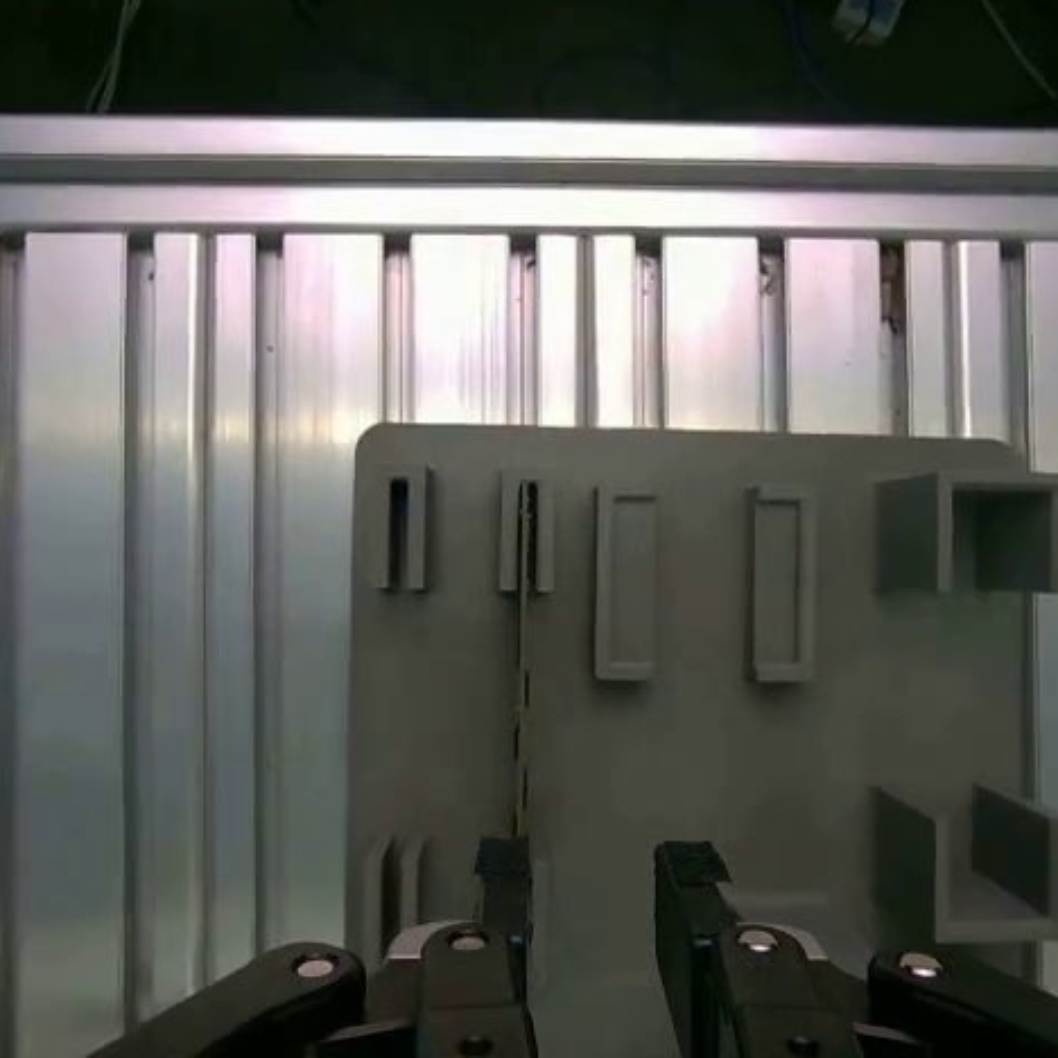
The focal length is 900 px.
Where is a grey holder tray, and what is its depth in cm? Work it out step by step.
Pixel: (776, 622)
Endpoints: (351, 737), (1020, 749)
Size in pixels = √((1020 - 351)² + (749 - 737)²) = 669 px
Actual size ≈ 20.6 cm
Distance = focal length × actual size / size in pixels = 900 × 20.6 / 669 = 27.7 cm
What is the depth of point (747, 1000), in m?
0.100
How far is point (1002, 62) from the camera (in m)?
1.130
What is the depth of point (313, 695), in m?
0.275
